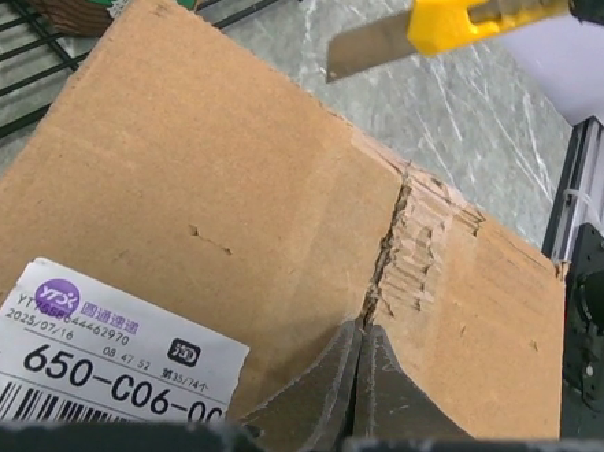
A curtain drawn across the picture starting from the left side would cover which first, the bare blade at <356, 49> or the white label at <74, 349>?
the white label
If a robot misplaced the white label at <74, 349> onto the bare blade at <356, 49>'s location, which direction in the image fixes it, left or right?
left
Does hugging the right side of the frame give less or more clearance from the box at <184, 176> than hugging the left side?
more
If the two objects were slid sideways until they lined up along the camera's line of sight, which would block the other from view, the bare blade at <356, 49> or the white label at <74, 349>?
the white label
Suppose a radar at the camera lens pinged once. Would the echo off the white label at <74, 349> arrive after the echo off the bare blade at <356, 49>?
no
